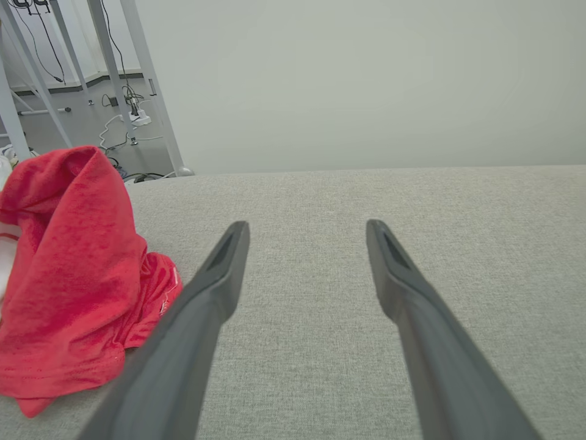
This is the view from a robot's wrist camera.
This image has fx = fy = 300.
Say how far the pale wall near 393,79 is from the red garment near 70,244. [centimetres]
59.2 centimeters
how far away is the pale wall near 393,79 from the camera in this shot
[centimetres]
57.6 centimeters
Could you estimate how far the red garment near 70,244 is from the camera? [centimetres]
20.6 centimeters
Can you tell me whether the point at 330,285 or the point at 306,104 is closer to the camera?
the point at 330,285
